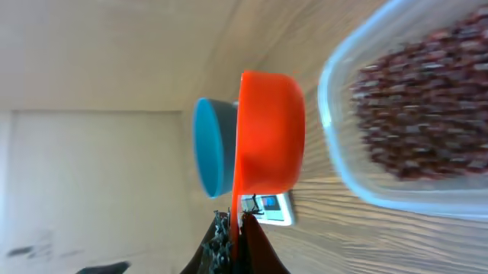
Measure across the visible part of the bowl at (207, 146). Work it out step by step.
Real size ≈ 16.1 cm
Opposite edges: (211, 198), (215, 100)
Apparent size = sqrt((215 - 211)^2 + (198 - 100)^2) = 98 px
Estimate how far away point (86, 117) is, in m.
1.016
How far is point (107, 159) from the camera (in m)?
1.035
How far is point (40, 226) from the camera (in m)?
0.909
